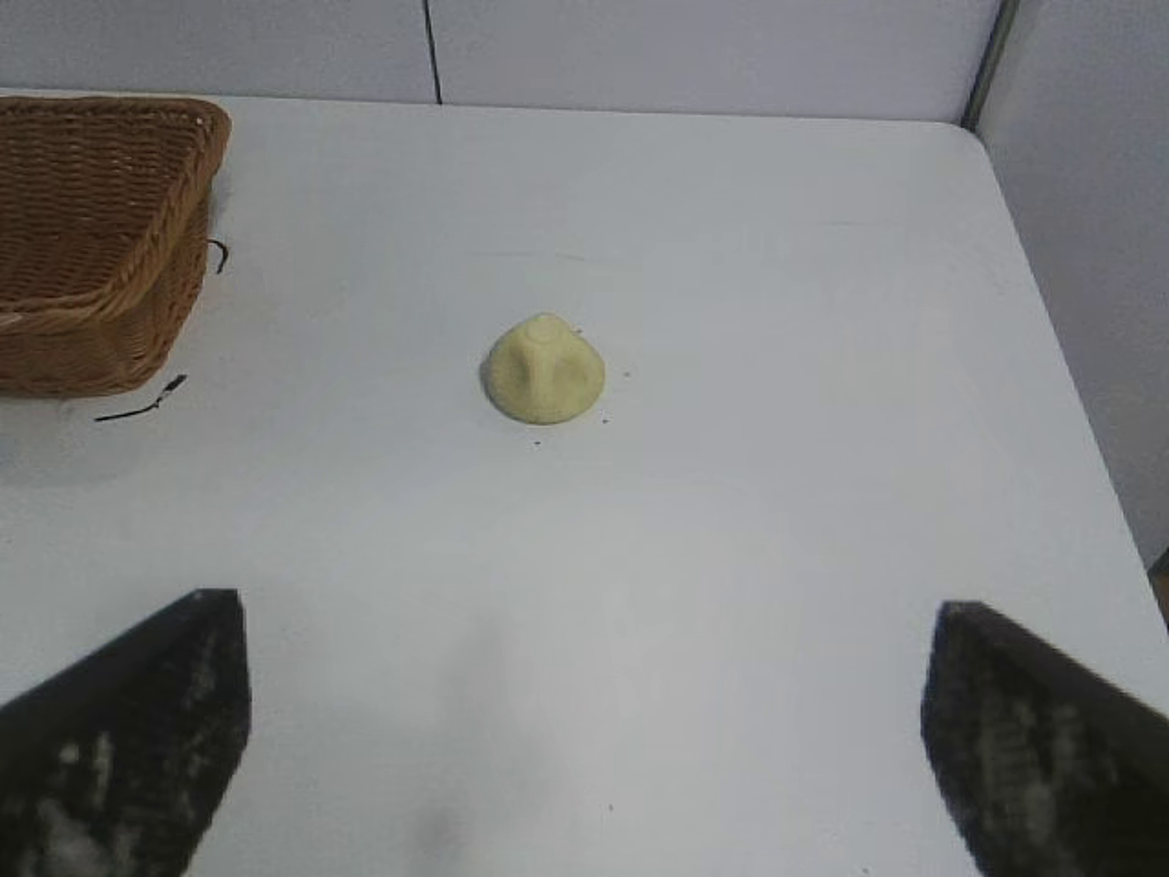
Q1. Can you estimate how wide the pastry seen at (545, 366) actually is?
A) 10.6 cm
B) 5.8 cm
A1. B)

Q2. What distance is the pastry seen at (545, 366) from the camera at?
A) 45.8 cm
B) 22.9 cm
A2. A)

